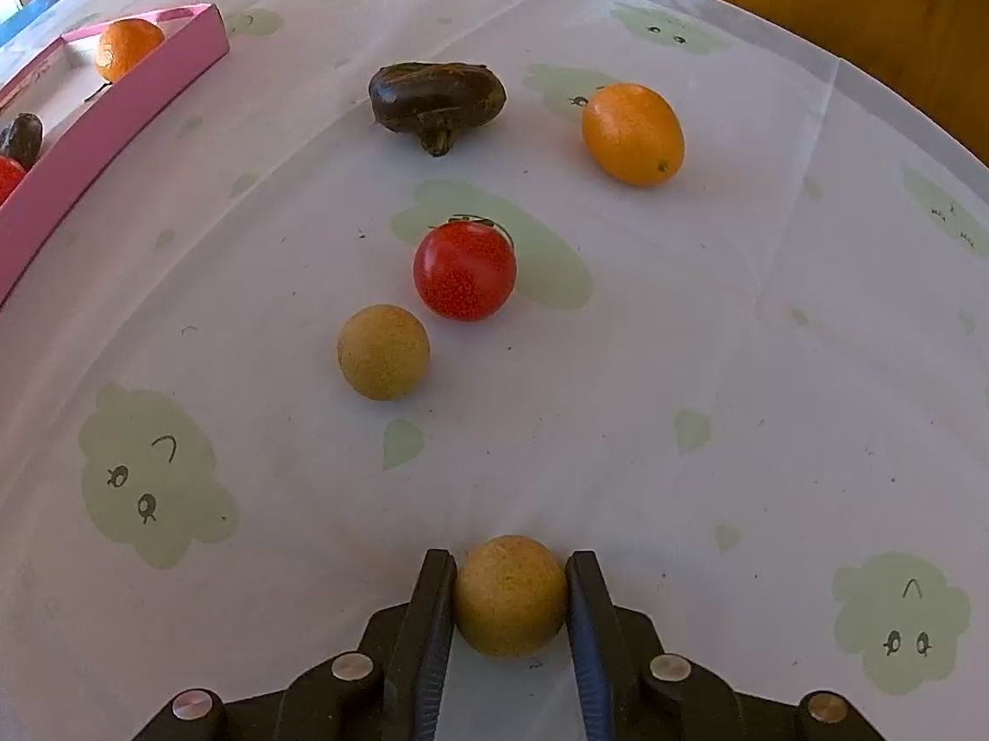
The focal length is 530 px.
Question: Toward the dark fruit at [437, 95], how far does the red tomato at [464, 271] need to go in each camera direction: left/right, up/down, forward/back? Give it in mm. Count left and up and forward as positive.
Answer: 12, 68, 15

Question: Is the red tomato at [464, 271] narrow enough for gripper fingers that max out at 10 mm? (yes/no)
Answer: No

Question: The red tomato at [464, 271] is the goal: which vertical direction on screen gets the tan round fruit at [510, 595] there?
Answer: up

